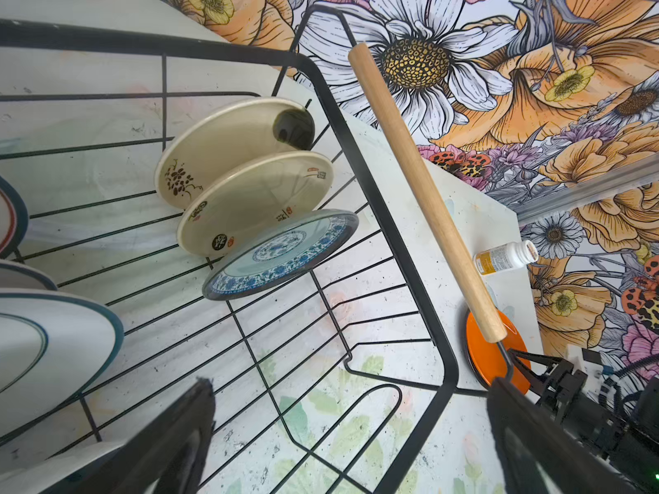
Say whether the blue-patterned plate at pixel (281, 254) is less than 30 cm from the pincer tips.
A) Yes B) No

A) Yes

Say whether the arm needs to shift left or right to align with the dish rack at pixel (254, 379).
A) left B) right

A) left

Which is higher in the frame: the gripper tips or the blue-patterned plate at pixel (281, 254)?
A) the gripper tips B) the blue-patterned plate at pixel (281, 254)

B) the blue-patterned plate at pixel (281, 254)

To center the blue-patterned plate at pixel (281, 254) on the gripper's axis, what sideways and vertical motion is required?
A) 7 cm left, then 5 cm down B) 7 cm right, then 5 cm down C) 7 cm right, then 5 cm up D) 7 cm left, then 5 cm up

A) 7 cm left, then 5 cm down

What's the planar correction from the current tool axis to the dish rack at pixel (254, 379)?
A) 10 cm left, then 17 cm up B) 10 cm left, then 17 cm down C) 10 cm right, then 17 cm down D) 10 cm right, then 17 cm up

B) 10 cm left, then 17 cm down

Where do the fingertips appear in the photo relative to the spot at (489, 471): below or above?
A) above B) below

A) above

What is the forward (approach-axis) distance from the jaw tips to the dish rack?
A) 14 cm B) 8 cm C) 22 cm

A) 14 cm

